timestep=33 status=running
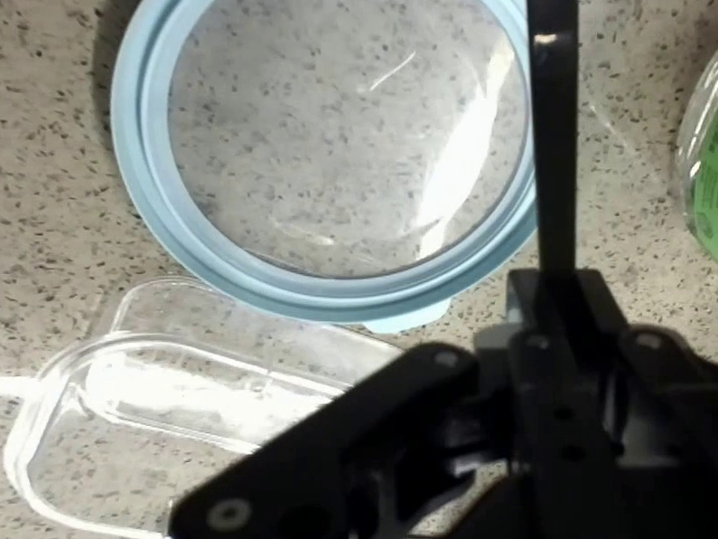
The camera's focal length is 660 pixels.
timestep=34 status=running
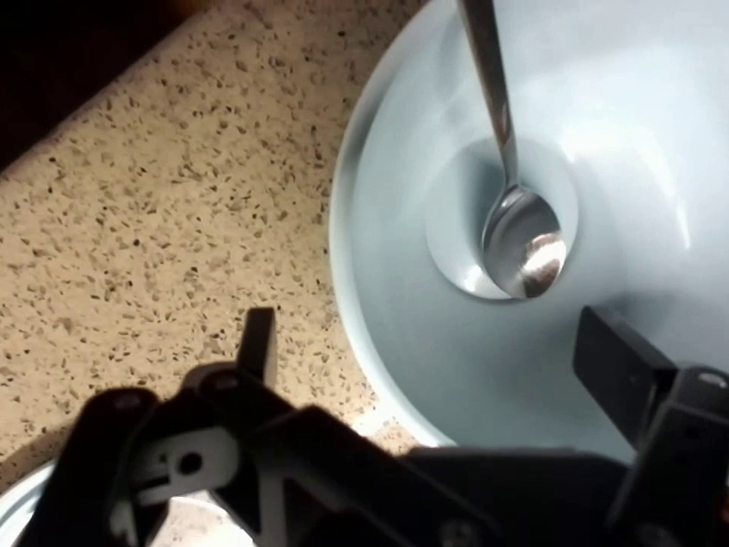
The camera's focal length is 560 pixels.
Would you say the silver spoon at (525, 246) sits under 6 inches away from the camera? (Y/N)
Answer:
N.
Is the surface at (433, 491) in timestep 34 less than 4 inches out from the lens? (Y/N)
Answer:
Y.
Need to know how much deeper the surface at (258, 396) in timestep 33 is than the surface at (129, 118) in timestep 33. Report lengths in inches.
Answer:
Estimated 4.2 inches.
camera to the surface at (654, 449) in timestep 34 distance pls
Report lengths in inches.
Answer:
I'd say 3.6 inches.
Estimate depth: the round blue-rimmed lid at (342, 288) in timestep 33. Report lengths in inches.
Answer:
13.3 inches, roughly.
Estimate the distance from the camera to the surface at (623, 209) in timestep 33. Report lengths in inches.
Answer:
About 12.8 inches.
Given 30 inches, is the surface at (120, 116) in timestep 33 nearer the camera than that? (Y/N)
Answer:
Y.
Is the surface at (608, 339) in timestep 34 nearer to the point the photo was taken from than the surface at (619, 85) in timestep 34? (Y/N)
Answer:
Y.
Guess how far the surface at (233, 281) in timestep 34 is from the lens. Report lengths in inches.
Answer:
Approximately 9.6 inches.
